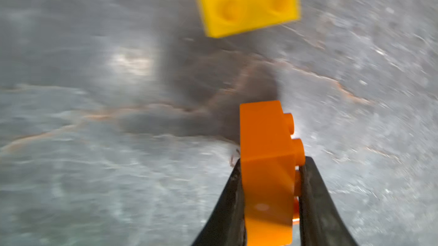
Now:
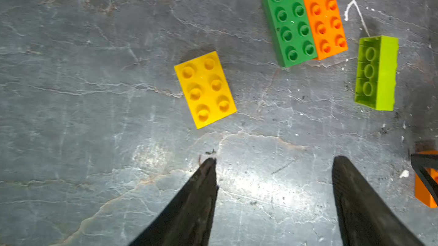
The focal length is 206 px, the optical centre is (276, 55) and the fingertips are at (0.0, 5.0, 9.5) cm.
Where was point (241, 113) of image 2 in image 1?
[290, 28]
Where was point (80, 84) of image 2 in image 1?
out of view
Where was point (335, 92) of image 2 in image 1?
[436, 29]
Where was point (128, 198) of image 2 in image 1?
[62, 140]
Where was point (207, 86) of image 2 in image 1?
out of view
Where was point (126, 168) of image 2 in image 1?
[52, 86]
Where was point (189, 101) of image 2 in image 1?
out of view
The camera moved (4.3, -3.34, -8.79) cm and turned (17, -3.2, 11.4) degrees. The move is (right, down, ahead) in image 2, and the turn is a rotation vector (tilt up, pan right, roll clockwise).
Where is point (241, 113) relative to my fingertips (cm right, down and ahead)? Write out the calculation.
In image 1: (290, 28)
Lens distortion: small
Without the rotation = (290, 28) rotated by (-17, 3.2, -11.4) degrees = (302, 86)
Parallax in x = 302 - 241 = 61 px
Pixels from centre = 302 - 276 = 26 px
Depth = (focal length · move right - pixels from centre · move ahead) / parallax = (206 · 4.3 - 26 · (-8.79)) / 61 = (885.8 - (-228.54)) / 61 = 1114.34 / 61 = 18.3 cm
Right of the camera ≈ -3.1 cm
Down from the camera ≈ 4.9 cm
Offset = (right, down, depth) - fingertips = (-3.1, 4.9, 18.3) - (0.0, 5.0, 9.5) = (-3.1, -0.1, 8.8) cm
Between the fingers? no
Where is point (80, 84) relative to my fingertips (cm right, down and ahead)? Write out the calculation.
In image 1: out of view, so can't triangulate
Depth ≈ 15.2 cm
Right of the camera = (x - centre x) · depth / focal length = (80 - 276) · 15.2 / 206 = -14.5 cm
Down from the camera = (y - centre y) · depth / focal length = (84 - 55) · 15.2 / 206 = 2.1 cm
Offset = (right, down, depth) - fingertips = (-14.5, 2.1, 15.2) - (0.0, 5.0, 9.5) = (-14.5, -2.9, 5.7) cm
Between the fingers? no
